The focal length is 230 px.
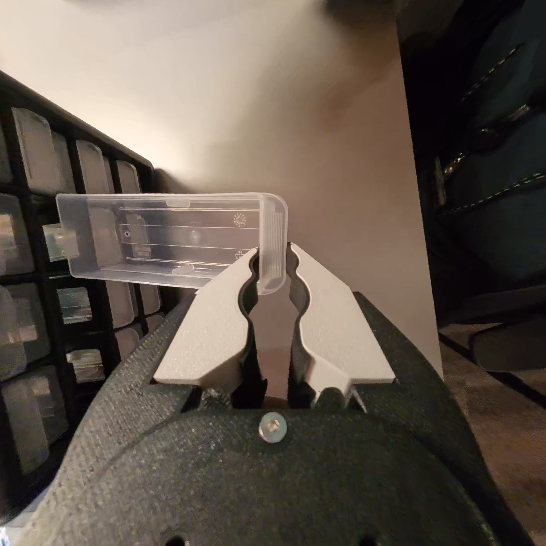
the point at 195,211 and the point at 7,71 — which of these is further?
the point at 7,71

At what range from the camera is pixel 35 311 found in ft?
0.52

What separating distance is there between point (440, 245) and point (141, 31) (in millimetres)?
524

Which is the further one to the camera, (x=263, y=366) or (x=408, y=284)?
(x=263, y=366)

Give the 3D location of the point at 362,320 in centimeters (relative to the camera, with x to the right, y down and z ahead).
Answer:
(3.2, 1.7, 8.2)

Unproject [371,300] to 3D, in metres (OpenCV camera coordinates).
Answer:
(0.130, 0.036, 0.302)

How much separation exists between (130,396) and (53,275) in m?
0.17

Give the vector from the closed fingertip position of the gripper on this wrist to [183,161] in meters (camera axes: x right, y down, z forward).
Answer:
(-0.120, -0.132, 0.153)

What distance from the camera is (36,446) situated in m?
0.14

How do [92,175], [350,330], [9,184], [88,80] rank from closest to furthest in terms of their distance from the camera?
[350,330]
[9,184]
[92,175]
[88,80]

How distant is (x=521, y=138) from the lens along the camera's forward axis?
0.857 feet

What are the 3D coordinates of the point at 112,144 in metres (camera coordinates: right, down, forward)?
(-0.163, -0.131, 0.232)

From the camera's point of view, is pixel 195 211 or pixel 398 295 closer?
pixel 195 211

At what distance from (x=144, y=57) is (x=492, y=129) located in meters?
0.45

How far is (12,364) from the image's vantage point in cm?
13.4

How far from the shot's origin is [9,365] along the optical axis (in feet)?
0.43

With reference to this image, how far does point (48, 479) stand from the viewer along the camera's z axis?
0.469 feet

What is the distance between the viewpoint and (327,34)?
0.894ft

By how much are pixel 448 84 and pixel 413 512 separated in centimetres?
44.6

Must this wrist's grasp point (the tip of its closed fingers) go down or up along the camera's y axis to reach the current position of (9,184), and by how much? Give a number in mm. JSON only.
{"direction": "up", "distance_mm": 43}

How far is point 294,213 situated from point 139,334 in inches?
9.12

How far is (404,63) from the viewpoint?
0.31m

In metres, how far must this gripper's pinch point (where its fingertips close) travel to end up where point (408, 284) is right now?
0.23

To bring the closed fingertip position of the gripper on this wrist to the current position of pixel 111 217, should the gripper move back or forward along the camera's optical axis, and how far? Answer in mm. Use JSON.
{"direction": "forward", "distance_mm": 36}

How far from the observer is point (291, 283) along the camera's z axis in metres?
0.11

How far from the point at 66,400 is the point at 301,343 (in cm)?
20.0

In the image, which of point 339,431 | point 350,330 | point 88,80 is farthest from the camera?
point 88,80
